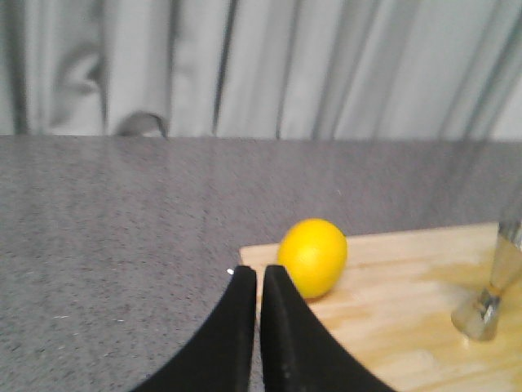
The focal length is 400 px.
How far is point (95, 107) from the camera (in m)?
0.657
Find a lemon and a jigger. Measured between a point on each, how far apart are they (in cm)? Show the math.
Lemon: pixel (312, 252), depth ≈ 37.3 cm
Jigger: pixel (475, 318), depth ≈ 38.4 cm
Difference across the image ≈ 16.7 cm
Depth difference = 38.4 − 37.3 = 1.1 cm
Total distance = √(difference across the image² + depth difference²) = √(16.7² + 1.1²) = 16.7 cm
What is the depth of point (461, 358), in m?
0.369
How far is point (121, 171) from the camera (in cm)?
58.8
